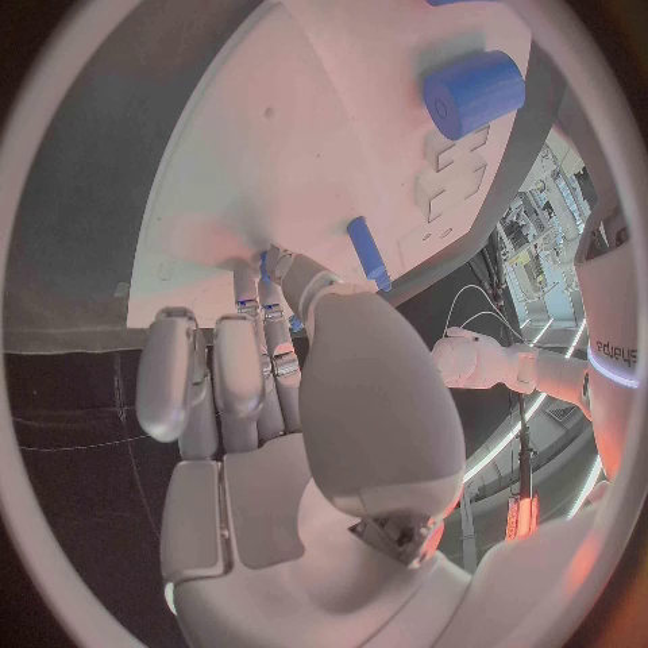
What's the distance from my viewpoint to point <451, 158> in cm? About 9.9 cm.
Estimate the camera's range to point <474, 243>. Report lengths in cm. About 39.8 cm.
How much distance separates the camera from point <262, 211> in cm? About 10.9 cm.
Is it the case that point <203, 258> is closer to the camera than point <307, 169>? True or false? False.
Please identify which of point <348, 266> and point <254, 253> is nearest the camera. Point <254, 253>.
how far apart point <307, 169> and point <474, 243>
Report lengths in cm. About 56.6 cm.
